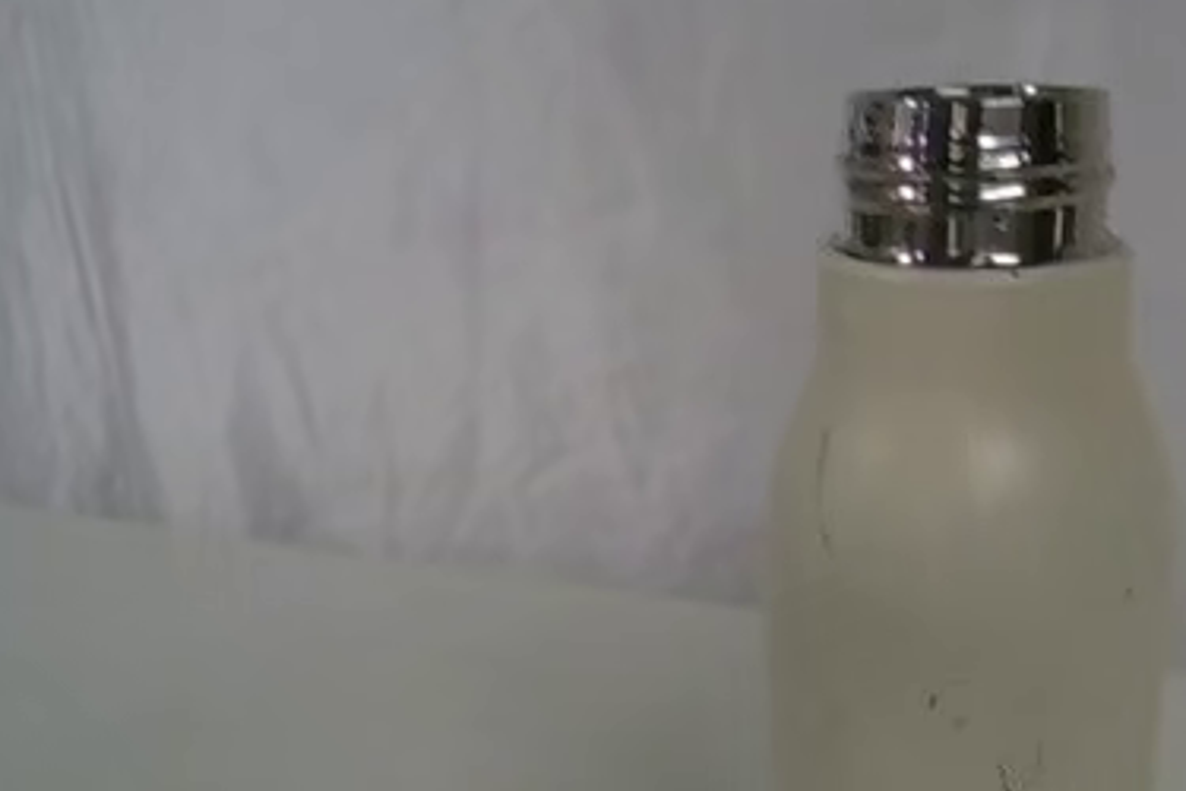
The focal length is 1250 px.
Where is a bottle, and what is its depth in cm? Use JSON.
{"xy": [972, 529], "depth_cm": 17.7}
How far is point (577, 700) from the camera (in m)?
0.484
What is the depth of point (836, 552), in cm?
18.3
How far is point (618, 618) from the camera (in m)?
0.550
